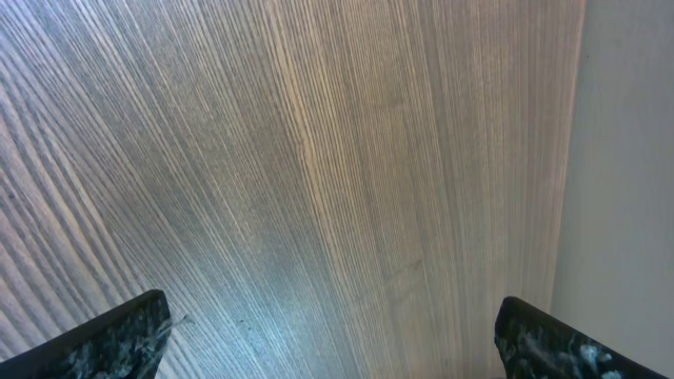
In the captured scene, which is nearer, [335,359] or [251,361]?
[251,361]

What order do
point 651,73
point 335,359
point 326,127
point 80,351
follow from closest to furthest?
1. point 80,351
2. point 326,127
3. point 335,359
4. point 651,73

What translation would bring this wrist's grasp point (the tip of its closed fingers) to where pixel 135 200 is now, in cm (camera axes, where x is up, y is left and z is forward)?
(2.8, 11.4, 9.8)

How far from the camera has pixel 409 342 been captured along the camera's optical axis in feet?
1.26

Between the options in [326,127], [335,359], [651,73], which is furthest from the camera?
[651,73]

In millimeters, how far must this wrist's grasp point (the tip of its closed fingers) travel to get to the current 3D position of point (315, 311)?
211

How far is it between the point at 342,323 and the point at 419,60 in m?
0.24

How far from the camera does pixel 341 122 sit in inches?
9.95

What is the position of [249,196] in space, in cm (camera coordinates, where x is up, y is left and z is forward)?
(-0.4, 5.9, 23.0)

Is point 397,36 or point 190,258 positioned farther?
point 397,36

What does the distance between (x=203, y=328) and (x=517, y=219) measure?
387 mm

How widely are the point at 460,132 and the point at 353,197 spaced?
0.13m

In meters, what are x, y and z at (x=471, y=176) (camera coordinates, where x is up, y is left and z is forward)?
(0.015, -0.140, 0.358)

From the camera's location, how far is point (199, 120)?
19.9cm

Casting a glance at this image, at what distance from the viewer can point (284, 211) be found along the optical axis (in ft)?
0.81

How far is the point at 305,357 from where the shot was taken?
0.995 feet

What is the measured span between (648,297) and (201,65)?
61.7 centimetres

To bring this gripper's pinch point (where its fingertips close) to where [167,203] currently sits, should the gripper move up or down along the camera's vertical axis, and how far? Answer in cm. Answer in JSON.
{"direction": "up", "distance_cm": 2.6}

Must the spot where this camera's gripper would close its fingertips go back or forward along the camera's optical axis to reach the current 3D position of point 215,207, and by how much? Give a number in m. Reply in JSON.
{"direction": "forward", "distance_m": 0.124}

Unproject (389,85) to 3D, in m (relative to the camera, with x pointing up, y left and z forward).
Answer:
(0.082, -0.040, 0.267)

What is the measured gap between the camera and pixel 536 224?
0.47m

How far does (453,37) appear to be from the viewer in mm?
288

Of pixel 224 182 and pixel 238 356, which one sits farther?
pixel 238 356

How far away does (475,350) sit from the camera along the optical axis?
483 millimetres

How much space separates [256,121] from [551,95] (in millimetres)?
357

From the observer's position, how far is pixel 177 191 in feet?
0.67

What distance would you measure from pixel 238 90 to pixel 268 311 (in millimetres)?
166
